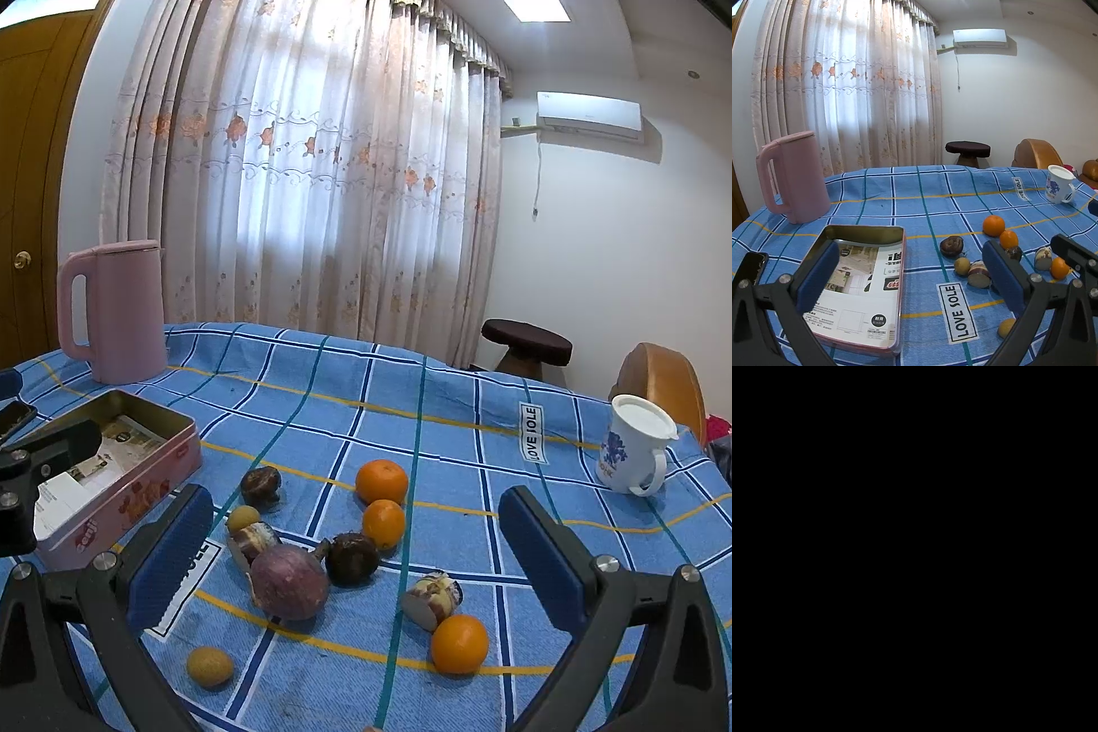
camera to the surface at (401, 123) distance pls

It's about 141.5 cm away.

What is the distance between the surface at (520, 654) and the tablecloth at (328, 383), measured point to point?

Roughly 40.1 cm.

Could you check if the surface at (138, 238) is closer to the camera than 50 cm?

no

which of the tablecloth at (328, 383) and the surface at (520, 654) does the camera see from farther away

The farther one is the tablecloth at (328, 383).

